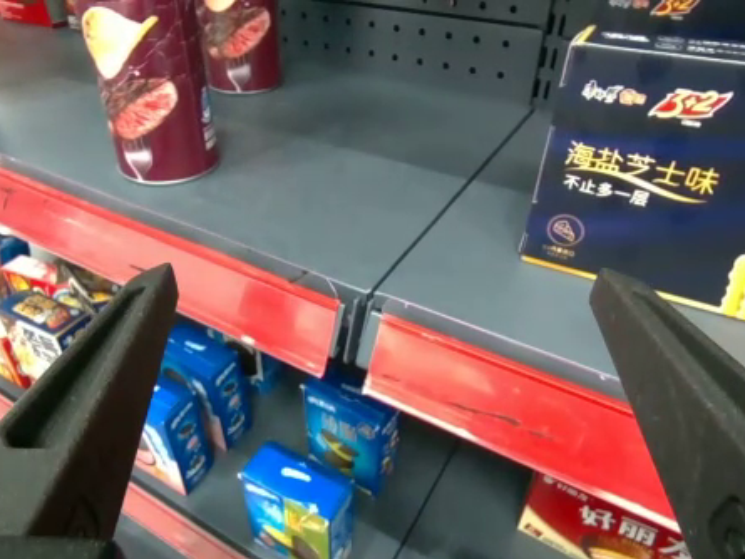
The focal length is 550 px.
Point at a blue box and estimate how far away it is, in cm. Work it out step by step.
Position in the image: (297, 494)
Edges: (241, 480), (351, 538)
Span in pixels = √((351 − 241)² + (538 − 480)²) = 124 px
Actual span ≈ 12.5 cm
Distance = focal length × actual span / span in pixels = 550 × 12.5 / 124 = 55.4 cm
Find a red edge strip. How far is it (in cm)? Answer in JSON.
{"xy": [163, 521], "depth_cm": 65.1}
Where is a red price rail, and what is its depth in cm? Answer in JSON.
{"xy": [482, 353], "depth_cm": 25.2}
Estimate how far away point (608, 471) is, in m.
0.23
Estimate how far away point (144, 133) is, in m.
0.33
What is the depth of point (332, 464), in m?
0.64
